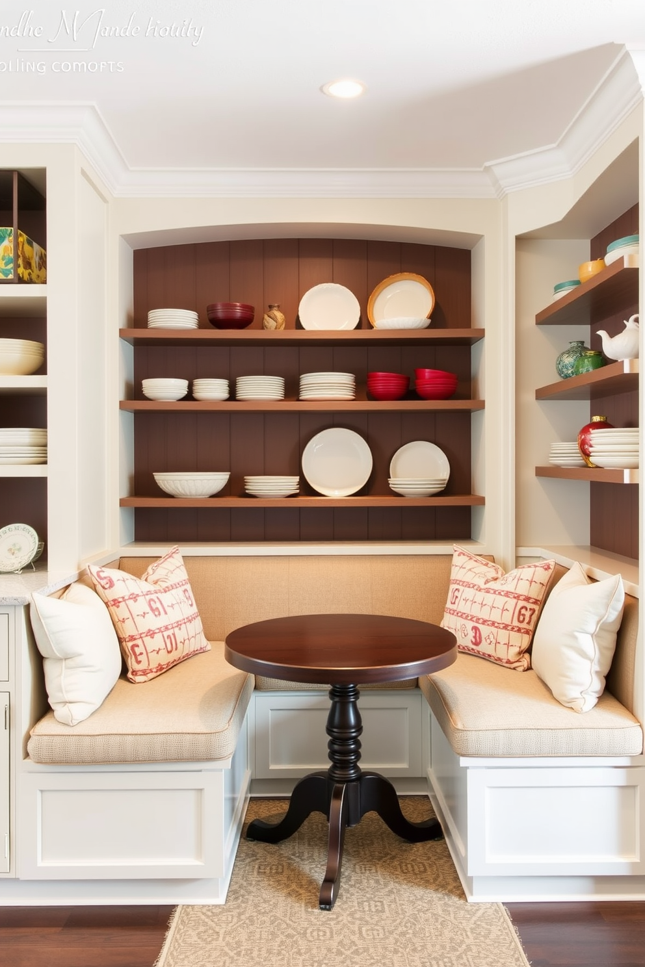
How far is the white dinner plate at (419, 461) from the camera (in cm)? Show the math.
Edges: (389, 464), (450, 467)
Real size ~ 28.4 cm
Size in the image = sqrt((450 - 389)**2 + (467 - 464)**2) = 61 px
Focal length ~ 760 px
Distance from the camera = focal length * real size / size in the image = 760 * 28.4 / 61 = 353.8 cm
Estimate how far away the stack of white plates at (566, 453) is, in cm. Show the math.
Edges: (549, 462), (585, 462)
Real size ~ 14.3 cm
Size in the image = 585 - 549 = 36 px
Distance from the camera = focal length * real size / size in the image = 760 * 14.3 / 36 = 301.9 cm
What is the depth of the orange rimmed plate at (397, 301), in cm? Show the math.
Edges: (368, 300), (435, 300)
Real size ~ 31.0 cm
Size in the image = 435 - 368 = 67 px
Distance from the camera = focal length * real size / size in the image = 760 * 31.0 / 67 = 351.6 cm
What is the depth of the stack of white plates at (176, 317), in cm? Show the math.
Edges: (147, 318), (198, 319)
Real size ~ 22.4 cm
Size in the image = sqrt((198 - 147)**2 + (319 - 318)**2) = 51 px
Distance from the camera = focal length * real size / size in the image = 760 * 22.4 / 51 = 333.8 cm
